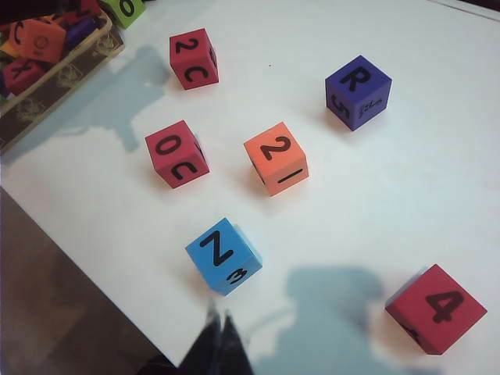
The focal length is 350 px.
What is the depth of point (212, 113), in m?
0.477
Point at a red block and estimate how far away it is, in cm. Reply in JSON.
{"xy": [434, 310], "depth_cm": 28.4}
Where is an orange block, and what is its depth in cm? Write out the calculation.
Position in the image: (276, 155)
Endpoints: (264, 132), (292, 184)
Span in the image = √((292 − 264)² + (184 − 132)²) = 59 px
True span ≈ 6.7 cm
Distance = focal length × true span / span in the image = 350 × 6.7 / 59 = 39.7 cm
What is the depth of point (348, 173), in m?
0.401
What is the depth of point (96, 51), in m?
0.540
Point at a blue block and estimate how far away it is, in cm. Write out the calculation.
Position in the image: (358, 89)
Endpoints: (332, 110), (383, 73)
Span in the image = √((383 − 332)² + (110 − 73)²) = 63 px
True span ≈ 6.9 cm
Distance = focal length × true span / span in the image = 350 × 6.9 / 63 = 38.3 cm
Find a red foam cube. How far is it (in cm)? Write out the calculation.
Position in the image: (177, 158)
Endpoints: (164, 128), (188, 181)
Span in the image = √((188 − 164)² + (181 − 128)²) = 58 px
True span ≈ 6.9 cm
Distance = focal length × true span / span in the image = 350 × 6.9 / 58 = 41.6 cm
